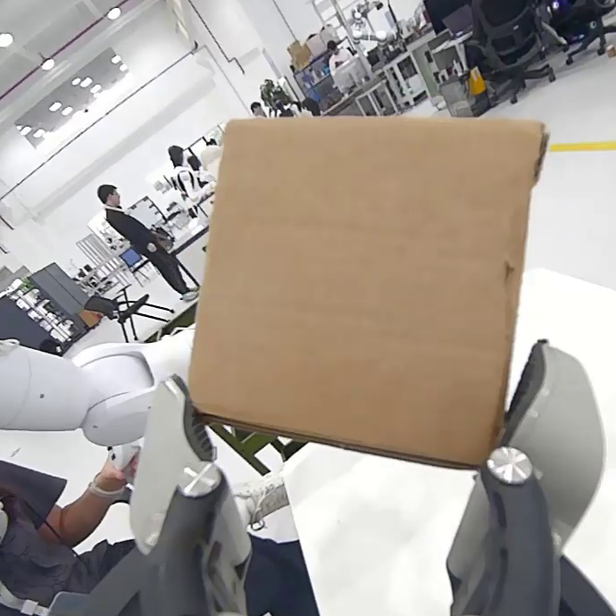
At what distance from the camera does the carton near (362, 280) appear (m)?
0.099

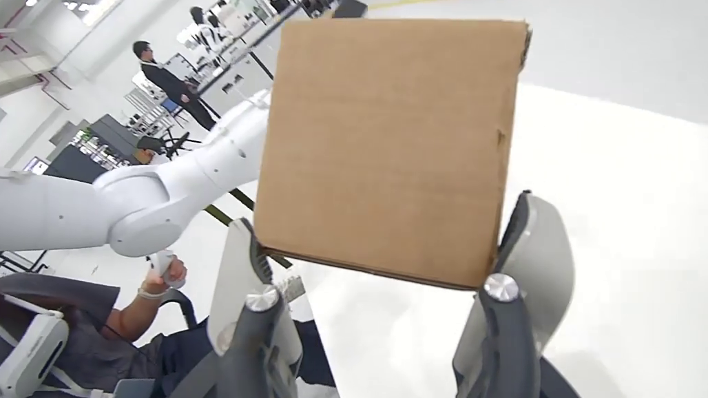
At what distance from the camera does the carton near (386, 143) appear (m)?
0.100

